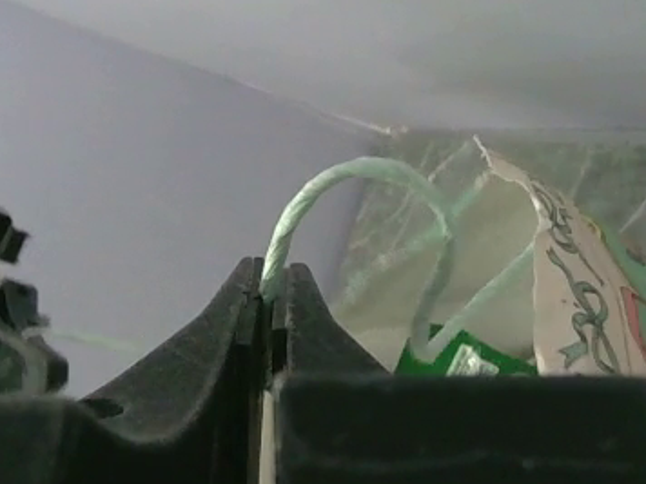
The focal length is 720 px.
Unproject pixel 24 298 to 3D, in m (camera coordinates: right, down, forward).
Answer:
(-0.174, 0.032, 0.412)

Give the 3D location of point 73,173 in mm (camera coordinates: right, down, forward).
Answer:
(-266, -74, 750)

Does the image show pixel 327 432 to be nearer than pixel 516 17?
Yes

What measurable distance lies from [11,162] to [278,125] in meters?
0.29

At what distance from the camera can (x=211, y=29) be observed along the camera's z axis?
0.59 m

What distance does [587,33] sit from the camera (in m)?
0.34

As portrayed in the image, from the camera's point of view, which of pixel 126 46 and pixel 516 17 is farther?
pixel 126 46

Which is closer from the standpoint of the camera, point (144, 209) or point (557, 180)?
point (557, 180)

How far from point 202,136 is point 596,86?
47.4cm

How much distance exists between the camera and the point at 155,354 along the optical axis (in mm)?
94

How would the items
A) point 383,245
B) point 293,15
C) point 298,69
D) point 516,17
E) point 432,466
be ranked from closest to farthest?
point 432,466 < point 516,17 < point 293,15 < point 298,69 < point 383,245

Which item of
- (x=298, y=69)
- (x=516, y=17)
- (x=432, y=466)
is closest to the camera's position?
(x=432, y=466)

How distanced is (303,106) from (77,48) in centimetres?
25.7

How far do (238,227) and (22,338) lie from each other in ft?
1.47

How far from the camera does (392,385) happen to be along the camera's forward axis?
35 mm

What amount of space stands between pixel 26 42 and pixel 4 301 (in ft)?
1.38

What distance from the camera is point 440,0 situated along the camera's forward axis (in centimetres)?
36.1

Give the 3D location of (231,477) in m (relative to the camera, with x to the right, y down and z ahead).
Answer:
(-0.008, 0.020, 0.063)

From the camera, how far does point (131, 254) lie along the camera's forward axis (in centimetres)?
78.2

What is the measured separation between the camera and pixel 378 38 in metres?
0.46

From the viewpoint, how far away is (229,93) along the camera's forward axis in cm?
78.9

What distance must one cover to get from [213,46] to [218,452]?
0.64 meters

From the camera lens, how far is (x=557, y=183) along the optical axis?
530mm
